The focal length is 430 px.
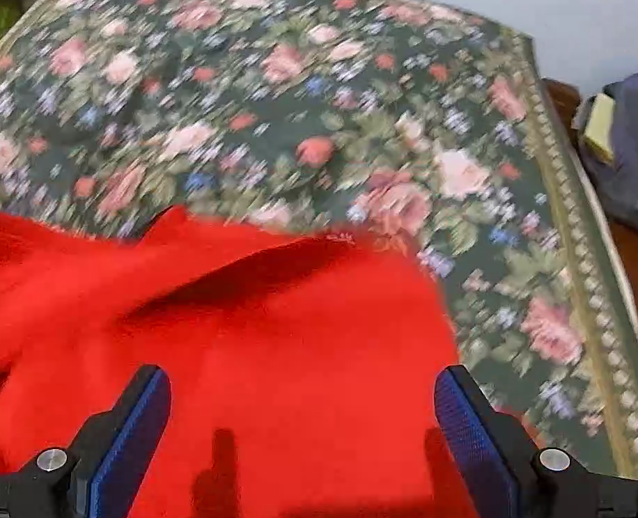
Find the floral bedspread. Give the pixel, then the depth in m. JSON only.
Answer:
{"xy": [285, 96], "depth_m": 0.363}

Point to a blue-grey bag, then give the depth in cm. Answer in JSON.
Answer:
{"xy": [636, 152], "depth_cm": 92.0}

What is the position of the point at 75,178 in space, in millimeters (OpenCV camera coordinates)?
(-258, -87, 399)

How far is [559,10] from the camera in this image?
2.987 ft

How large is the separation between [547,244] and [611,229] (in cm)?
94.6

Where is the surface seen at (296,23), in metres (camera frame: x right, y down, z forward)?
(-0.024, -0.274, 0.445)

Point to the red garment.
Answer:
(187, 361)

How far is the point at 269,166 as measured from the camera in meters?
0.323

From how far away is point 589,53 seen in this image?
38.58 inches

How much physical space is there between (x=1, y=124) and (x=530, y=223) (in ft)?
1.807

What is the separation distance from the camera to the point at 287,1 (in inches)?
18.68

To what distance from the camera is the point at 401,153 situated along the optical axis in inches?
13.64

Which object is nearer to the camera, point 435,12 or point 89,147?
point 89,147

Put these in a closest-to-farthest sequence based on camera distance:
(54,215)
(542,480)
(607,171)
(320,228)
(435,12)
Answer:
(542,480) → (320,228) → (54,215) → (435,12) → (607,171)

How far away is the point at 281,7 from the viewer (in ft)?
1.533

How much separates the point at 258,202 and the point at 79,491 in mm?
266

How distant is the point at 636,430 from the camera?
0.672 ft

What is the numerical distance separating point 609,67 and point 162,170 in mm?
1306

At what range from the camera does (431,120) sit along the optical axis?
371 mm

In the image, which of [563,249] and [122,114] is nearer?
[563,249]
